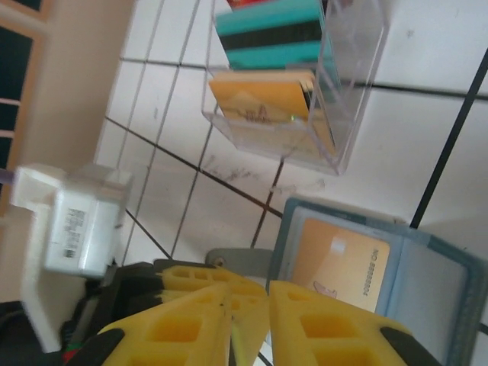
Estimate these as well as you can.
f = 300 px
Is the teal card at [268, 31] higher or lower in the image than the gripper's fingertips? The teal card at [268, 31] is higher in the image.
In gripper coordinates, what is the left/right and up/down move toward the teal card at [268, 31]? Go 1.2 centimetres to the right and 7.5 centimetres up.
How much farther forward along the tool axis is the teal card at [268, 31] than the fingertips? 13.1 centimetres or so.
